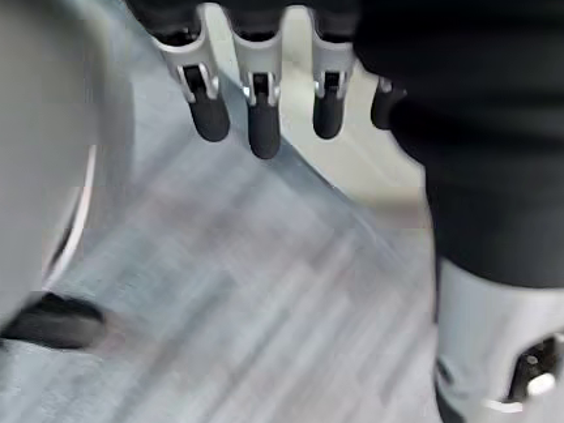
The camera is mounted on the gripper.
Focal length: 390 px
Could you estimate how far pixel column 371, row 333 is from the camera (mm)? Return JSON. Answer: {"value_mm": 750}
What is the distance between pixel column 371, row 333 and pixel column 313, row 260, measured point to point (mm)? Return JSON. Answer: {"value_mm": 198}
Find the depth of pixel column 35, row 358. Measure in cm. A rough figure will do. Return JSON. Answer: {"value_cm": 54}
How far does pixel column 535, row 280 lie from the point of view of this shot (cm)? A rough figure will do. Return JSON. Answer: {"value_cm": 6}
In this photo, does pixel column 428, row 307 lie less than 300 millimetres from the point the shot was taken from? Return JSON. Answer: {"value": false}
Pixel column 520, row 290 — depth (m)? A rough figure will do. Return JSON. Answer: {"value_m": 0.06}
